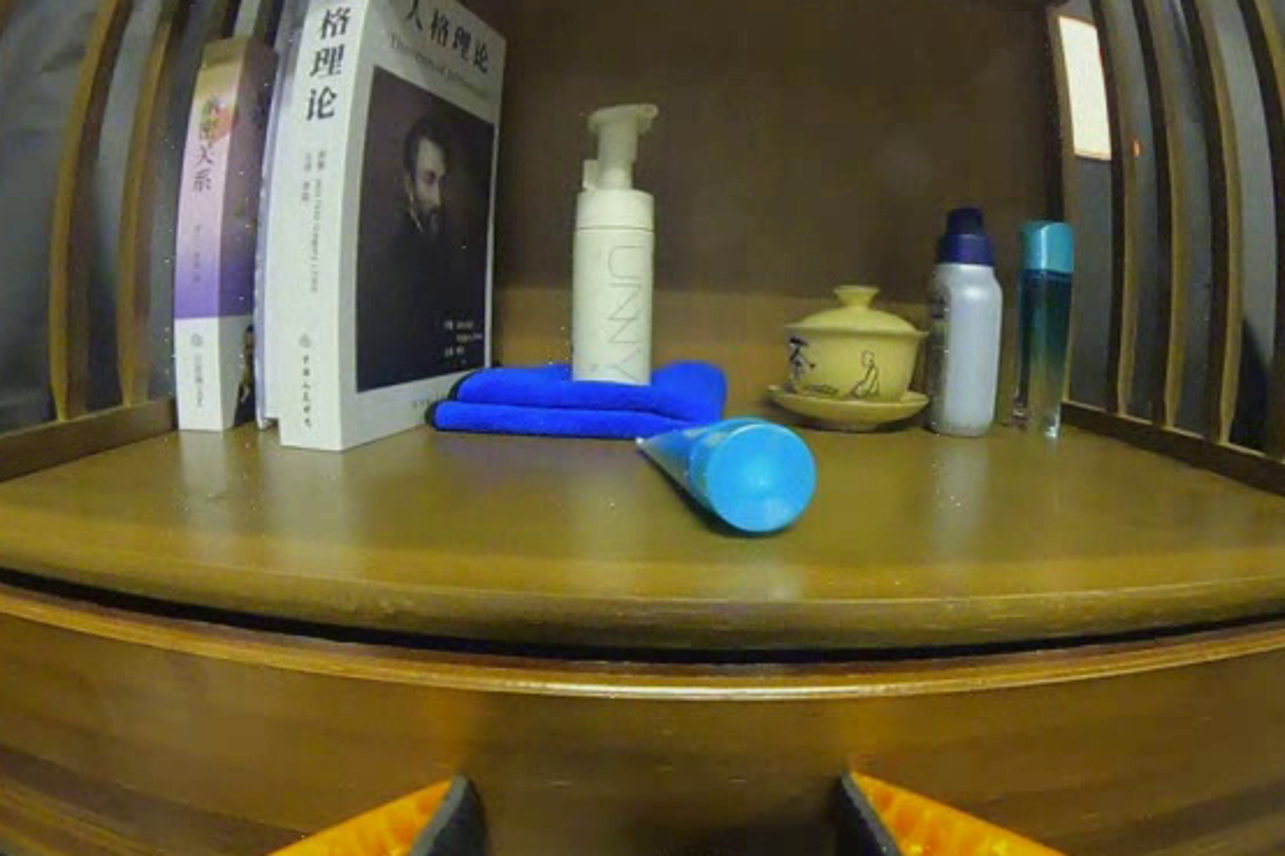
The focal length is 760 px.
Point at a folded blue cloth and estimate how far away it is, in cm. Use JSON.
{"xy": [571, 400], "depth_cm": 35.6}
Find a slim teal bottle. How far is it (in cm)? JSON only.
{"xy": [1044, 323], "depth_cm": 39.2}
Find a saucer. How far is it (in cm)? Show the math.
Position in the image: (850, 416)
Edge pixels: (782, 406), (914, 413)
Span in the image = √((914 - 782)² + (413 - 406)²) = 132 px
Physical span ≈ 6.9 cm
Distance = focal length · physical span / span in the image = 760 · 6.9 / 132 = 39.7 cm
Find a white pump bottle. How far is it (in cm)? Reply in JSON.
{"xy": [613, 254], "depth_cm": 37.7}
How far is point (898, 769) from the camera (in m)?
0.141
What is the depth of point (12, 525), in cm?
17.8
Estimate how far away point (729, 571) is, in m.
0.185
